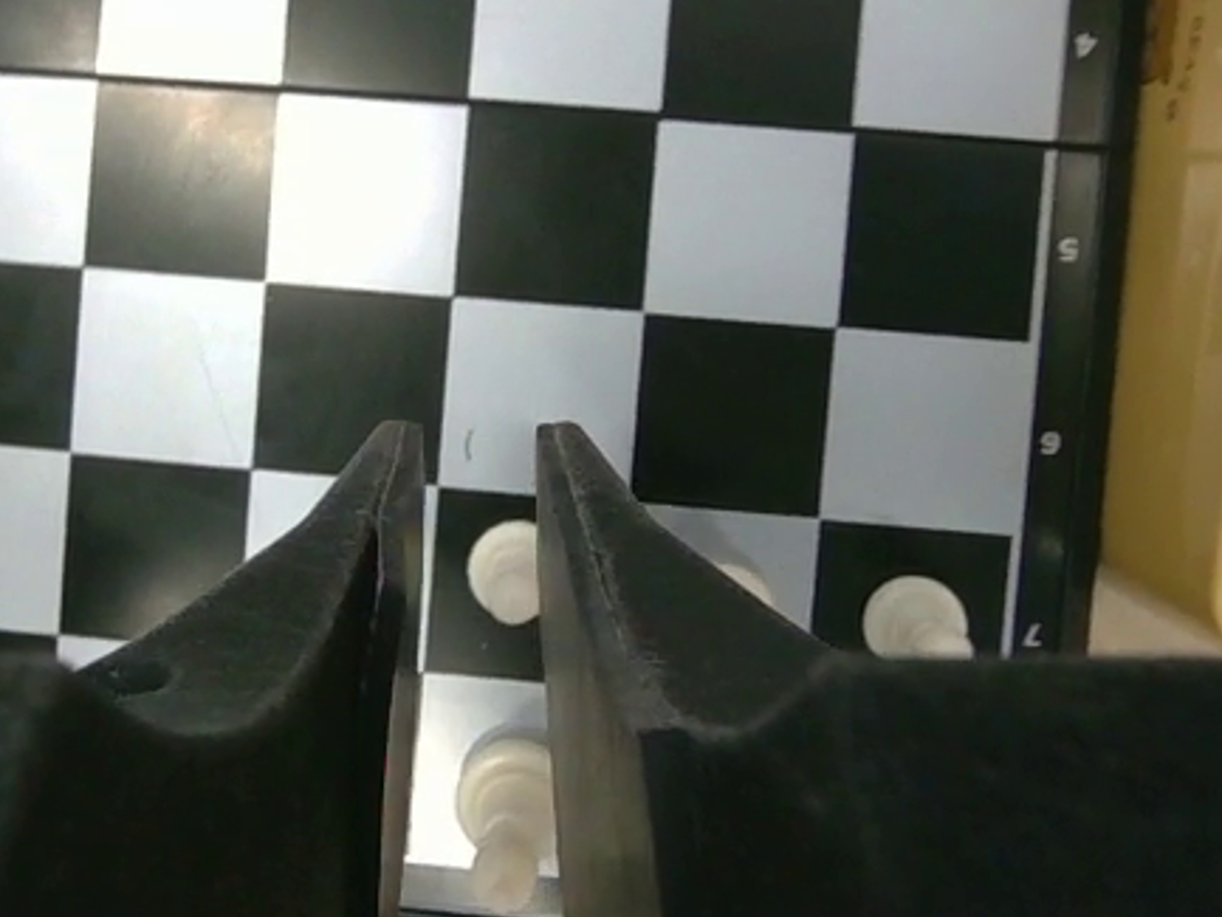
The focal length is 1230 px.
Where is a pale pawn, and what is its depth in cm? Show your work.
Location: (506, 565)
Edges: (502, 523), (502, 622)
Size in the image = 622 - 523 = 99 px
Actual size ~ 1.6 cm
Distance from the camera = focal length * actual size / size in the image = 1230 * 1.6 / 99 = 19.9 cm
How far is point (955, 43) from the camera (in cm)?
19.8
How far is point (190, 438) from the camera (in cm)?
20.7
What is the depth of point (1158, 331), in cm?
18.7
